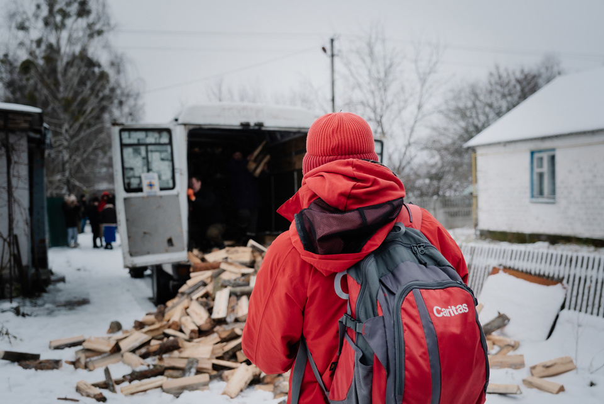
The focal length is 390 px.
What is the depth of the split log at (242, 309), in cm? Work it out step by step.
Opposite edges: (242, 295), (240, 321)
Physical size: about 36.5 cm
Apparent size = sqrt((242 - 240)^2 + (321 - 295)^2) = 26 px
Depth = focal length * physical size / apparent size = 390 * 36.5 / 26 = 547.5 cm
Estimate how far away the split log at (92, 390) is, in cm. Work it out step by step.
Opposite edges: (76, 384), (105, 401)
Physical size: about 32.7 cm
Apparent size = sqrt((105 - 76)^2 + (401 - 384)^2) = 34 px
Depth = focal length * physical size / apparent size = 390 * 32.7 / 34 = 375.1 cm
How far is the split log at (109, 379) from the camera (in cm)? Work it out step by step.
Opposite edges: (105, 366), (114, 392)
Physical size: about 28.0 cm
Apparent size = sqrt((114 - 105)^2 + (392 - 366)^2) = 28 px
Depth = focal length * physical size / apparent size = 390 * 28.0 / 28 = 390.0 cm
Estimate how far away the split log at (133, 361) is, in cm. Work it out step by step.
Opposite edges: (124, 352), (147, 366)
Physical size: about 31.1 cm
Apparent size = sqrt((147 - 124)^2 + (366 - 352)^2) = 27 px
Depth = focal length * physical size / apparent size = 390 * 31.1 / 27 = 449.2 cm
